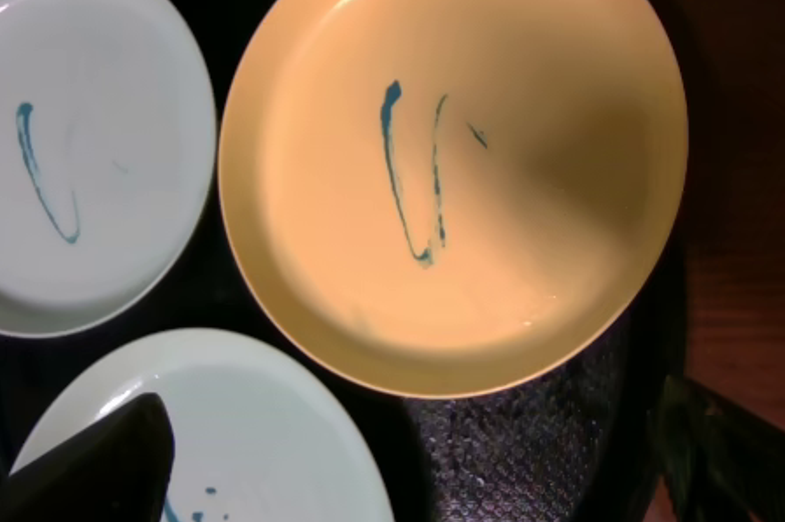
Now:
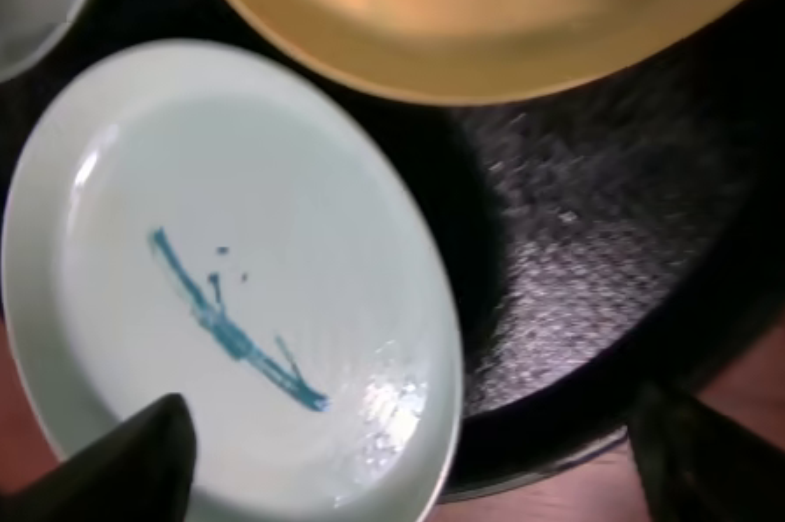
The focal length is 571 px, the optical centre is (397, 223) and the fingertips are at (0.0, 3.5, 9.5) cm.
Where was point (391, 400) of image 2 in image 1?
out of view
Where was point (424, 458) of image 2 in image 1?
out of view
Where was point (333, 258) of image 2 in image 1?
[305, 504]
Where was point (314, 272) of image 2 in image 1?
[287, 515]
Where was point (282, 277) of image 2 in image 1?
[258, 519]
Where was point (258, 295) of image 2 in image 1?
out of view
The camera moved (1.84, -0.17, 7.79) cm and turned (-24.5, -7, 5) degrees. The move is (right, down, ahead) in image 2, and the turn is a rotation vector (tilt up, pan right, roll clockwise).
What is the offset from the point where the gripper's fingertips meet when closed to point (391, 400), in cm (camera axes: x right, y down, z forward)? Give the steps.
Match in image 1: out of view, so can't triangulate
Depth ≈ 17.9 cm
Right of the camera = (x − centre x) × depth ÷ focal length = (391 − 397) × 17.9 ÷ 571 = -0.2 cm
Down from the camera = (y − centre y) × depth ÷ focal length = (400 − 223) × 17.9 ÷ 571 = 5.5 cm
From the fingertips = (right, down, depth) − fingertips = (-0.2, 5.5, 17.9) − (0.0, 3.5, 9.5) = (-0.2, 2.0, 8.4) cm
Between the fingers? no
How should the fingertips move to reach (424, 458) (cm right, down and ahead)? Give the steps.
Match in image 1: out of view, so can't triangulate
Depth ≈ 16.9 cm
Right of the camera = (x − centre x) × depth ÷ focal length = (424 − 397) × 16.9 ÷ 571 = 0.8 cm
Down from the camera = (y − centre y) × depth ÷ focal length = (458 − 223) × 16.9 ÷ 571 = 7.0 cm
From the fingertips = (right, down, depth) − fingertips = (0.8, 7.0, 16.9) − (0.0, 3.5, 9.5) = (0.8, 3.5, 7.4) cm
Between the fingers? no
